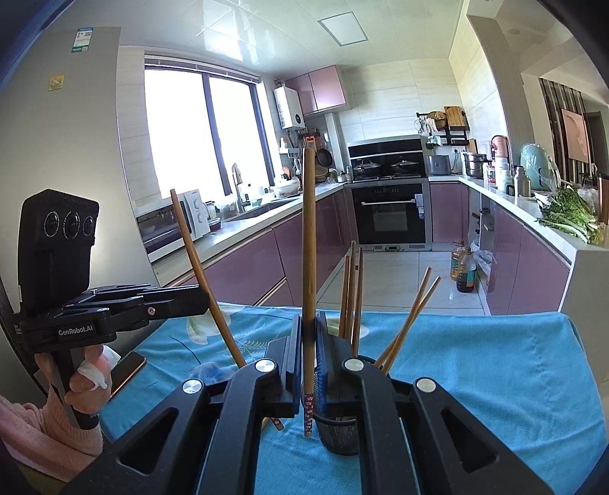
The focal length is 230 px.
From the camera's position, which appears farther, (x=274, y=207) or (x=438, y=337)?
(x=274, y=207)

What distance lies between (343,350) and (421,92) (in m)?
3.038

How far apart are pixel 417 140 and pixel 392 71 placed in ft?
3.147

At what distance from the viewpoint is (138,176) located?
40.25 inches

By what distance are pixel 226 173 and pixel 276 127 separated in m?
0.883

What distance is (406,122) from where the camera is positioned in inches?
86.06

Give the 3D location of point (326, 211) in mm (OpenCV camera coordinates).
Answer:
(170, -458, 2016)

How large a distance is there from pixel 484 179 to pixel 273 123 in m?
2.119

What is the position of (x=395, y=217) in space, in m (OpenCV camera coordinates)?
(0.914, -0.479, 2.260)

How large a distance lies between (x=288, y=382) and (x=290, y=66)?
112.95 inches

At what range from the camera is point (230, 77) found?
1629mm

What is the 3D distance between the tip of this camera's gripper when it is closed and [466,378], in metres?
0.277

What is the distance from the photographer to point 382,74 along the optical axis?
2.013 metres

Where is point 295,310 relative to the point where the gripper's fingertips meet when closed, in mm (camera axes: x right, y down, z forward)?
(-24, 62, 354)

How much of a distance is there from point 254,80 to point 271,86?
233 millimetres

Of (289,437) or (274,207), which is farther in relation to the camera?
(274,207)

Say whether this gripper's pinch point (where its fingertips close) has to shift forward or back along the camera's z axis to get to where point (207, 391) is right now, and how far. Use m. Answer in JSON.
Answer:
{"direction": "back", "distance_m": 0.060}

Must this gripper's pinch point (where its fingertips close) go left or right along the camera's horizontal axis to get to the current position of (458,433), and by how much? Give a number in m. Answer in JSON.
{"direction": "right", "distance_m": 0.045}

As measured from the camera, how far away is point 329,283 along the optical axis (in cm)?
206.0

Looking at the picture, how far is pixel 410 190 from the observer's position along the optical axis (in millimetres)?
2061

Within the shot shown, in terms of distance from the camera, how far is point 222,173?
176.5 centimetres

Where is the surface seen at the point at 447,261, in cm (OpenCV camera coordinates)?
(136.5, -2.7, 197.8)

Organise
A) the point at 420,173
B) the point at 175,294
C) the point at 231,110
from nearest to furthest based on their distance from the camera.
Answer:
the point at 175,294 < the point at 231,110 < the point at 420,173

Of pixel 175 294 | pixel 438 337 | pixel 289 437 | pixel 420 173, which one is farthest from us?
pixel 420 173

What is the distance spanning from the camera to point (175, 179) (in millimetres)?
1359

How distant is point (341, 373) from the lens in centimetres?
7.9

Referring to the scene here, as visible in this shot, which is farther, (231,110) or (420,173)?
(420,173)
